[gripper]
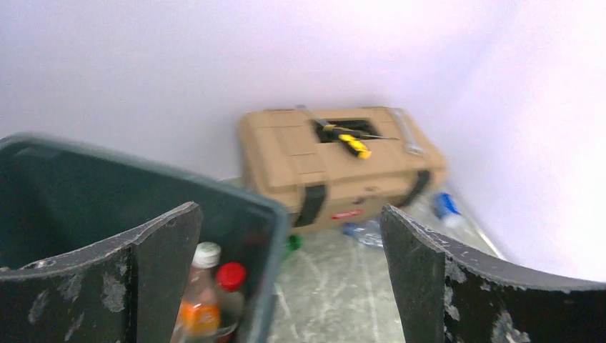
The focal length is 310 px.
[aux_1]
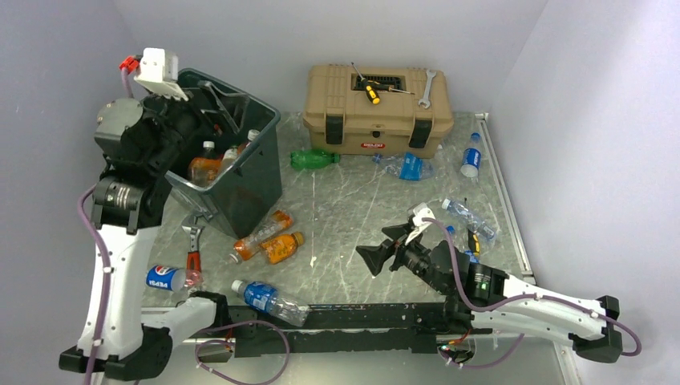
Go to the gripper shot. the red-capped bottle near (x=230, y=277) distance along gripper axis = 6.0 cm
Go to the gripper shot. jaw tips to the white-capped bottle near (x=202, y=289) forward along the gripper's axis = 4.7 cm
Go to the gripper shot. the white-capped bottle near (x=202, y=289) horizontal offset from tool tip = left by 11.8 cm
